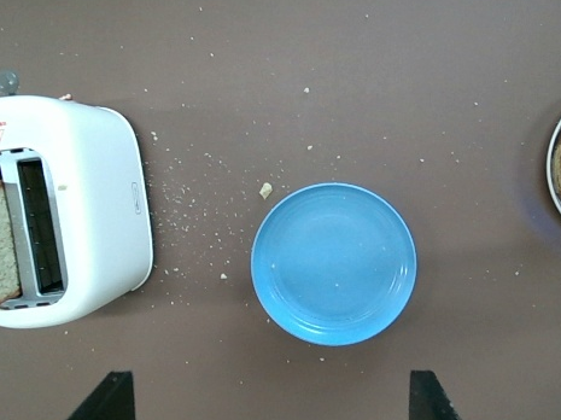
**Question:** i need the depth for the blue plate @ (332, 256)
**Answer:** 23 inches

**Question:** i need the depth for the toaster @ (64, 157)
**Answer:** 17 inches

**Question:** Looking at the image, how far left or right of the fingertips is the toaster?
**Answer:** left: 8 inches

